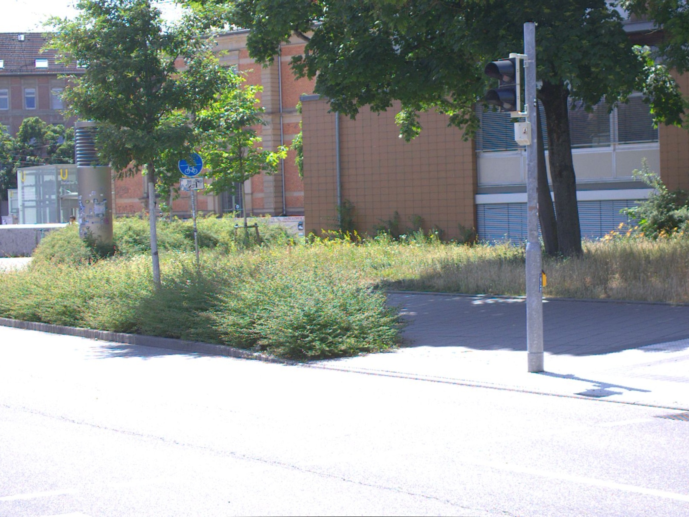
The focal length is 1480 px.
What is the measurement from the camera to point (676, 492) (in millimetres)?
8757

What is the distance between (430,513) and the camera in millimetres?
8173

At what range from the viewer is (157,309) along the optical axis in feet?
66.7

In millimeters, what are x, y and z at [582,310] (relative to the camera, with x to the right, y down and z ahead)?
(3447, 744, 21362)

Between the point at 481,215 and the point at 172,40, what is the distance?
21.0 meters

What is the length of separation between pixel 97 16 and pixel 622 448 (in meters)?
12.2

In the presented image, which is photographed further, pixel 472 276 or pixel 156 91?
pixel 472 276

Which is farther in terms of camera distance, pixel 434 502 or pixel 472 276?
pixel 472 276

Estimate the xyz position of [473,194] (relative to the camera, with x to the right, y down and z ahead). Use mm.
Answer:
(3634, -1789, 41744)

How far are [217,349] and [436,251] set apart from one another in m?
16.4

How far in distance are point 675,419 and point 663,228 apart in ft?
81.4

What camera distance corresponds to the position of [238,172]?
40.4 meters

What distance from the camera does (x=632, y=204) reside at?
38.7 meters

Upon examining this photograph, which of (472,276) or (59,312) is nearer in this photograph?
(59,312)

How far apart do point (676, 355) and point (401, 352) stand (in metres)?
3.42

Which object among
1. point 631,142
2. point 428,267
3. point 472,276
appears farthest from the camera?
point 631,142

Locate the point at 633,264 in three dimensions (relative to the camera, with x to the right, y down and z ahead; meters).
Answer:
(5.02, 0.10, 25.66)

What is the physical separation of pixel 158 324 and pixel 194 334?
1.53 metres

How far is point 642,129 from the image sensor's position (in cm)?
4160

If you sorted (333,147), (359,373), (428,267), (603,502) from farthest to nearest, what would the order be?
(333,147), (428,267), (359,373), (603,502)

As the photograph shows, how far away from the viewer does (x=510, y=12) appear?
912 inches

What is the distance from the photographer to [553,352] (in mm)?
14931

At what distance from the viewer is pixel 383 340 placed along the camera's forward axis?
17.7 metres
